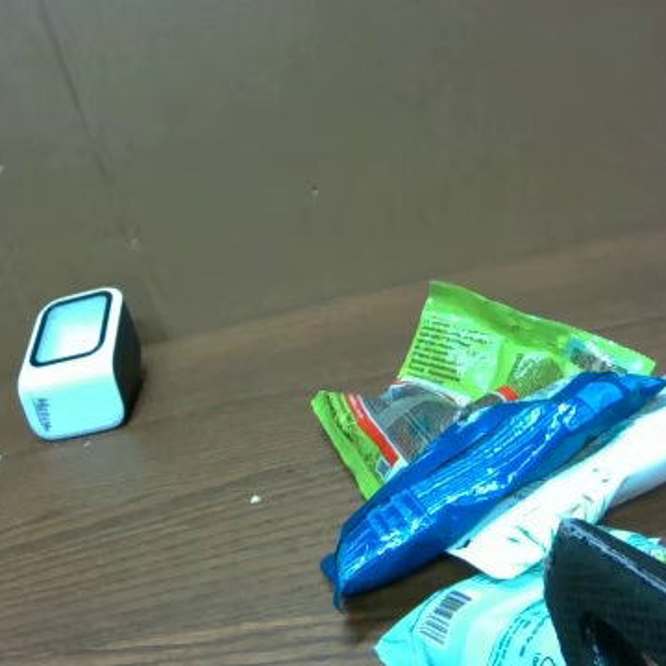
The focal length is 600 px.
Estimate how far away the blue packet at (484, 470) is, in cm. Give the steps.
Actual size ≈ 4.3 cm
Edge pixels: (454, 427), (503, 496)
Size in the image = √((503 - 454)² + (496 - 427)²) = 85 px
Distance = focal length · actual size / size in the image = 600 · 4.3 / 85 = 30.4 cm
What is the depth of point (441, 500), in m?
0.281
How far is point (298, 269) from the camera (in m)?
0.619
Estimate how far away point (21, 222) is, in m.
0.615
